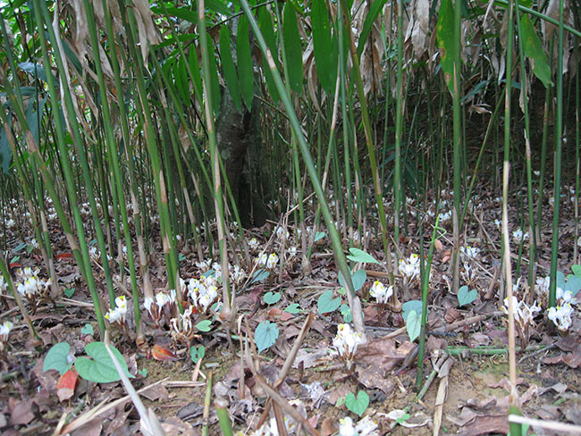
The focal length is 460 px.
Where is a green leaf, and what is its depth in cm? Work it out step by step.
Location: (245, 62)
Edge pixels: (241, 17), (248, 110)
Span in pixels = sqrt((248 - 241)**2 + (110 - 17)**2) = 93 px
Actual span ~ 23.7 cm
Distance = focal length * actual span / span in pixels = 460 * 23.7 / 93 = 117.2 cm
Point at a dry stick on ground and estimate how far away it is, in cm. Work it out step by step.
Location: (288, 364)
Edge pixels: (258, 427), (312, 314)
Span in pixels = sqrt((312 - 258)**2 + (427 - 314)**2) = 125 px
Actual span ~ 17.9 cm
Distance = focal length * actual span / span in pixels = 460 * 17.9 / 125 = 65.9 cm
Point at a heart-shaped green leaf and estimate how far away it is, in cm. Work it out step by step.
Location: (100, 364)
Edge pixels: (76, 360), (132, 375)
Span in pixels = sqrt((132 - 76)**2 + (375 - 360)**2) = 58 px
Actual span ~ 9.7 cm
Distance = focal length * actual span / span in pixels = 460 * 9.7 / 58 = 76.9 cm
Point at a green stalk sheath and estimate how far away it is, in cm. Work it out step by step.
Location: (425, 308)
Edge pixels: (417, 389), (437, 215)
Span in pixels = sqrt((437 - 417)**2 + (389 - 215)**2) = 175 px
Actual span ~ 31.2 cm
Distance = focal length * actual span / span in pixels = 460 * 31.2 / 175 = 82.0 cm
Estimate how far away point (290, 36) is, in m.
1.103
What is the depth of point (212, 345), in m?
0.997
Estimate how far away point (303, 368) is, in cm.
88.7
